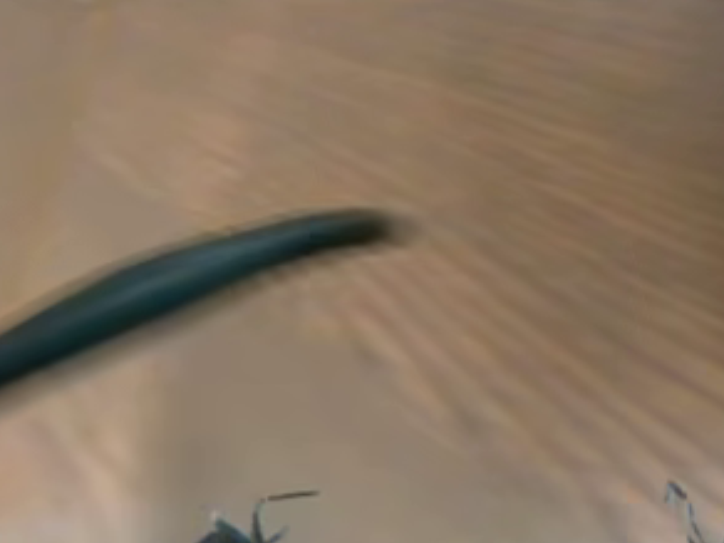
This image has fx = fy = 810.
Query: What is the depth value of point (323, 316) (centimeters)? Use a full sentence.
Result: The depth of point (323, 316) is 44.2 centimeters.
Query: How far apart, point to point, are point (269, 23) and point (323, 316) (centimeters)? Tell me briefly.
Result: Straight-line distance, point (269, 23) to point (323, 316): 23.0 centimeters.
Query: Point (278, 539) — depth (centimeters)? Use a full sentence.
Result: Point (278, 539) has a depth from the camera of 43.5 centimeters.
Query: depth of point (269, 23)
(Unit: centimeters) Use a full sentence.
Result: From where the picture was taken, point (269, 23) is about 56.3 centimeters away.
